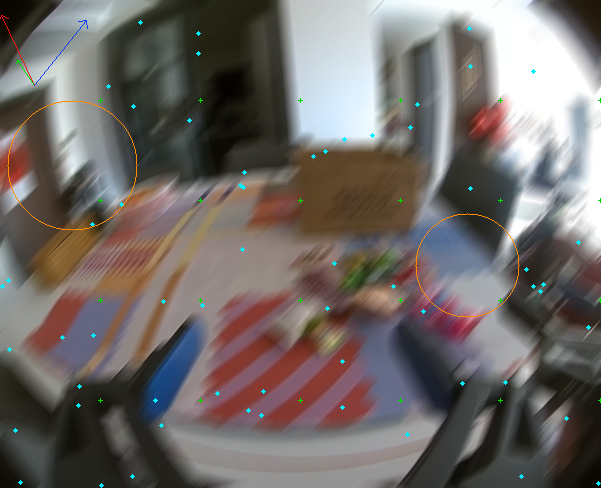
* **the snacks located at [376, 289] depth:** 262 mm
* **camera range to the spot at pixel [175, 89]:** 1237 mm
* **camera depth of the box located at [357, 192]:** 376 mm
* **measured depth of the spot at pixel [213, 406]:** 192 mm
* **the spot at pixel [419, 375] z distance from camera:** 74 mm
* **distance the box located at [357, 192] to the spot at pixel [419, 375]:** 344 mm
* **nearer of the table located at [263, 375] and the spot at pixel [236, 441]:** the spot at pixel [236, 441]
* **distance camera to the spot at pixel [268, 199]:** 620 mm
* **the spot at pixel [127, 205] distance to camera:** 584 mm
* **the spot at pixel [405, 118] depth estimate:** 2909 mm
